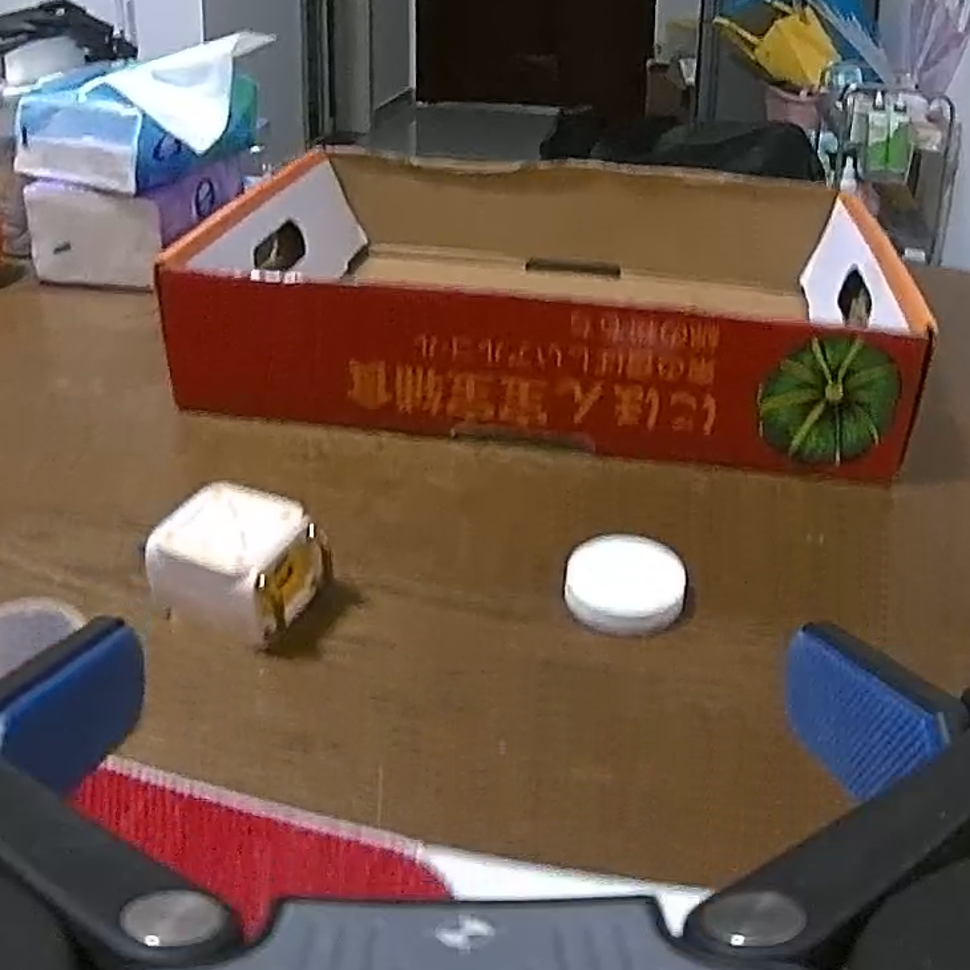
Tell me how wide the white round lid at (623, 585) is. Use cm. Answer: 4.0 cm
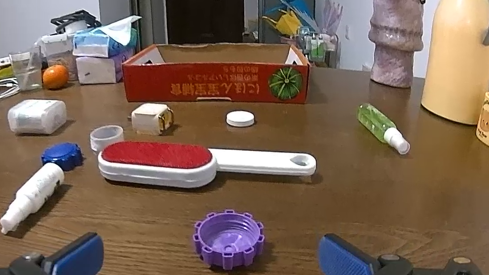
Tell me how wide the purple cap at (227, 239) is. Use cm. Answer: 5.2 cm
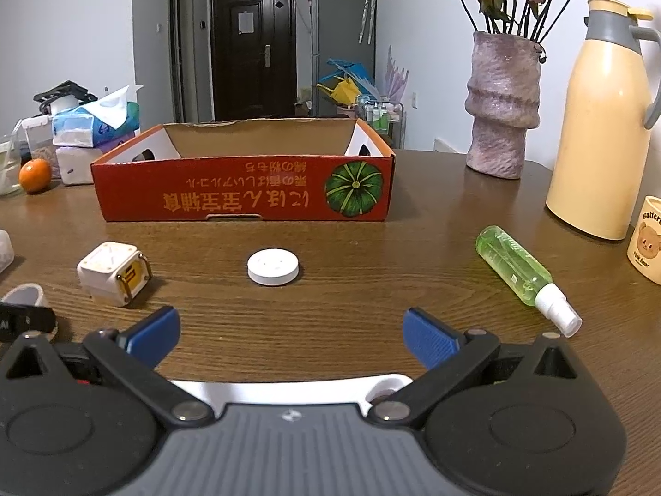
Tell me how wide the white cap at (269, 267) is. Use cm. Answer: 4.0 cm
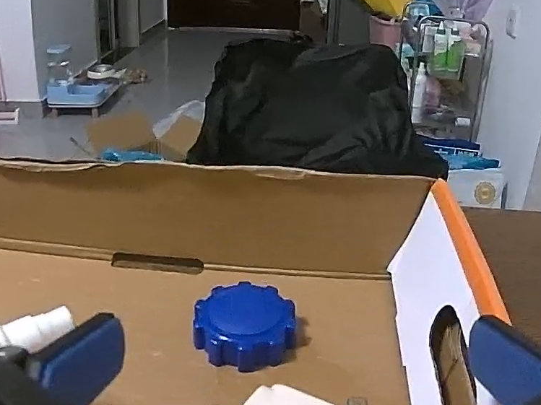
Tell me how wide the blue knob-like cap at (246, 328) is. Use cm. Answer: 5.0 cm
